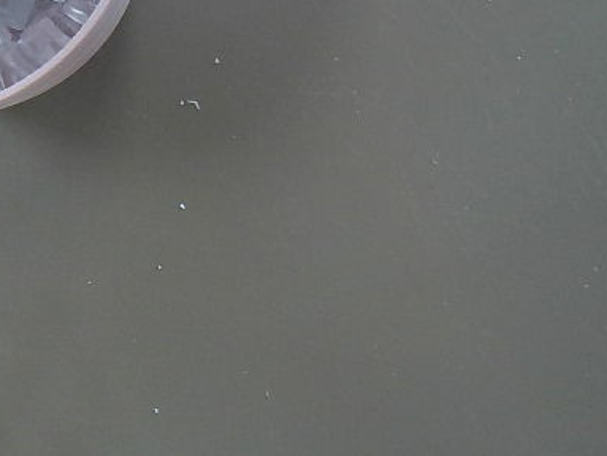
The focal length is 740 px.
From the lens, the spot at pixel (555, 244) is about 38.6 cm away.
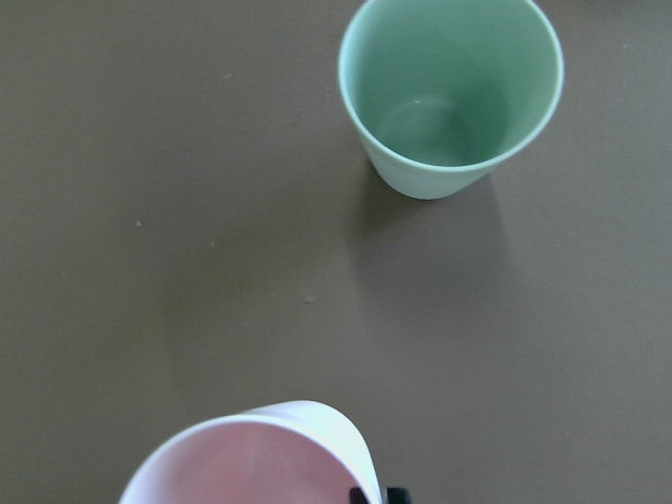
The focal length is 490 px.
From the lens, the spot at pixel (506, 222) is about 24.4 cm away.
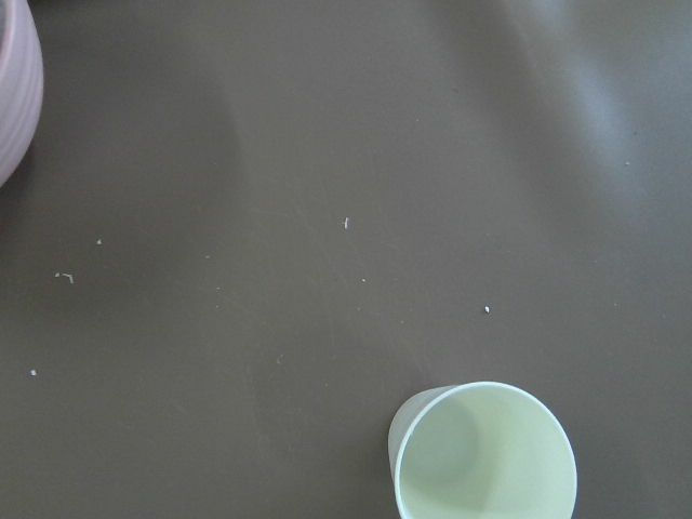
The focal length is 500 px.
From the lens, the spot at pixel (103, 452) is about 27.5 cm away.
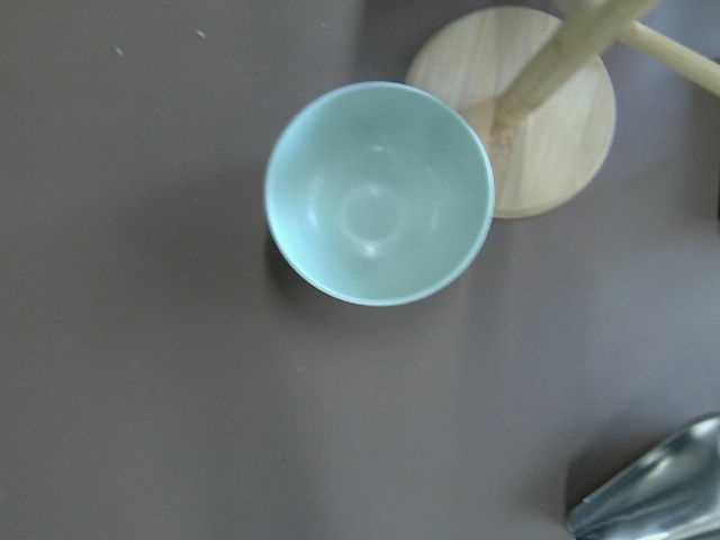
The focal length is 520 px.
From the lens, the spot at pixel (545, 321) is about 36.4 cm away.
